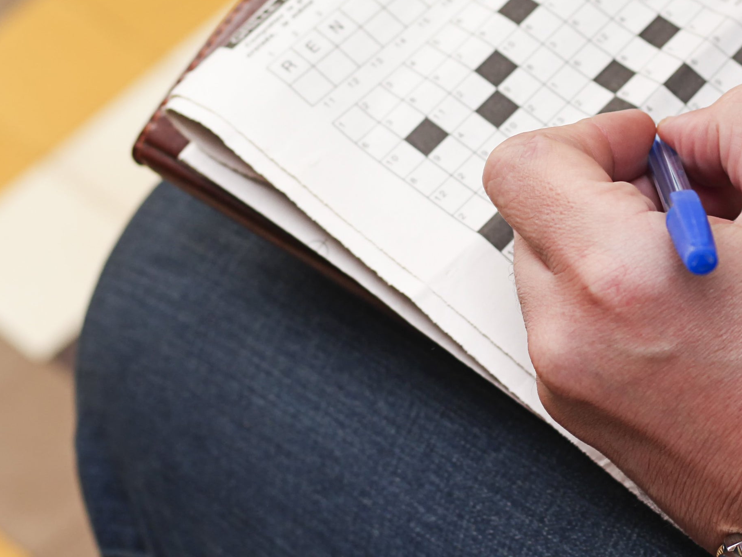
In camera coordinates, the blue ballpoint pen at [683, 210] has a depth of 0.480m.
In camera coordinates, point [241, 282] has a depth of 0.587m.
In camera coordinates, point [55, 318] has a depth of 0.873m.
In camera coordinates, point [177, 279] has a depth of 0.596m.
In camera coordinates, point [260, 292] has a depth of 0.584m.
